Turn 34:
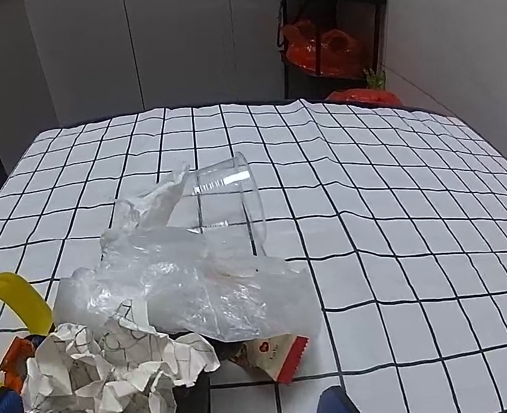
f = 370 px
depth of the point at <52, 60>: 45.4 inches
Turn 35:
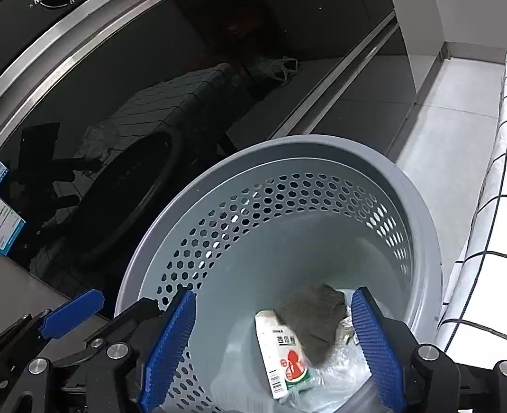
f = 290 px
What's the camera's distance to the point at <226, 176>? 11.7 inches
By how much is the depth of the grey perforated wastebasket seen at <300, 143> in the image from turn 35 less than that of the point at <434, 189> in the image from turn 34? 4.7 inches
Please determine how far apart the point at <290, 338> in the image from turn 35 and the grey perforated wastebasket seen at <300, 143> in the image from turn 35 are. 9.8 inches
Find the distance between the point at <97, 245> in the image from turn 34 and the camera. 11.0 inches
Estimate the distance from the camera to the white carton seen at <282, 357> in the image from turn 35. 12.9 inches
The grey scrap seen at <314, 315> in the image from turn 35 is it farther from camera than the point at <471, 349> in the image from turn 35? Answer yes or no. yes
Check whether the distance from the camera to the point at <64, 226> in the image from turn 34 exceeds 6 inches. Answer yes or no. yes
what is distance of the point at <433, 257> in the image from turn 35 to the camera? 5.1 inches
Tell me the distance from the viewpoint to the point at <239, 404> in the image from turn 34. 7.0 inches
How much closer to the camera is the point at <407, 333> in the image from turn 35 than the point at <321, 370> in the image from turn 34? 4.7 inches
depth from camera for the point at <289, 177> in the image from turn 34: 14.3 inches
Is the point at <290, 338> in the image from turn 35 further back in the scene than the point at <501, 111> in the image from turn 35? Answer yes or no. yes
